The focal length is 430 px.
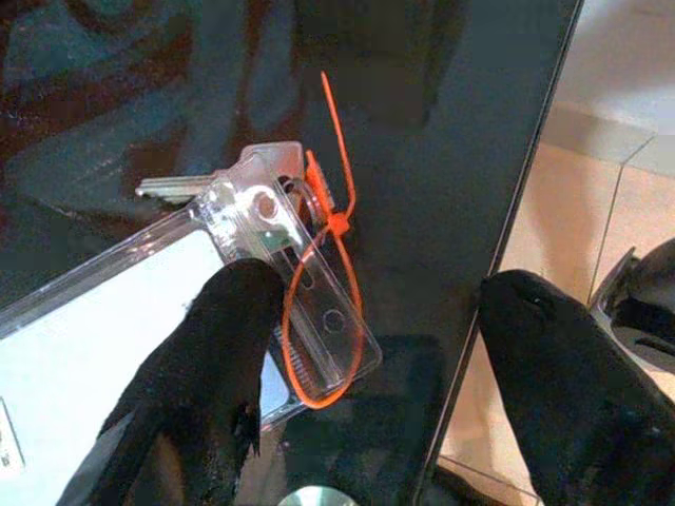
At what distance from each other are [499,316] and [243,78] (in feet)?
0.35

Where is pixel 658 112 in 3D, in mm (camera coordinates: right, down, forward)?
(466, -211, 631)

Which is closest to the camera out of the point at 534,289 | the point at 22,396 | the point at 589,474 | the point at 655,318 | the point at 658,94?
the point at 589,474

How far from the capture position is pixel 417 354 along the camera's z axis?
108 millimetres

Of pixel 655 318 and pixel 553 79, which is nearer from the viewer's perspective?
pixel 553 79

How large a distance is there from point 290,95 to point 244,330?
8.4 centimetres

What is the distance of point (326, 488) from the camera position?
0.11 meters

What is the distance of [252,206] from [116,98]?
0.06 metres

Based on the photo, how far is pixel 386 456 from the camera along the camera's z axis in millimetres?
108

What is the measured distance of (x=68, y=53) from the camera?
0.15m

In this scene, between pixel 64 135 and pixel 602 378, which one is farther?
pixel 64 135

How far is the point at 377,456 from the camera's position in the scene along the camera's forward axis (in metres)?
0.11

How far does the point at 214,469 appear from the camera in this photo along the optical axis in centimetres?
6.5

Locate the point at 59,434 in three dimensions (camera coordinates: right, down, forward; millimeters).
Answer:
(-70, 45, 106)

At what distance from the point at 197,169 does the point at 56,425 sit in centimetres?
7.9

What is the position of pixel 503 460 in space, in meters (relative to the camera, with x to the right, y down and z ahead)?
(0.244, 0.310, 0.649)

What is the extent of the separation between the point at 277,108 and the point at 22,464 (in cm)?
11.6

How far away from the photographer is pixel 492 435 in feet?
2.15

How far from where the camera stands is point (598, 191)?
70.1cm

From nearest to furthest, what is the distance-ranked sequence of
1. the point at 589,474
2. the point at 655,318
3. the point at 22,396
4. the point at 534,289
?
the point at 589,474 < the point at 534,289 < the point at 22,396 < the point at 655,318

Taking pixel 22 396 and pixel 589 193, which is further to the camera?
pixel 589 193

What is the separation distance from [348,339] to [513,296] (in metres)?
0.04

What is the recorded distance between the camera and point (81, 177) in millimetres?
123
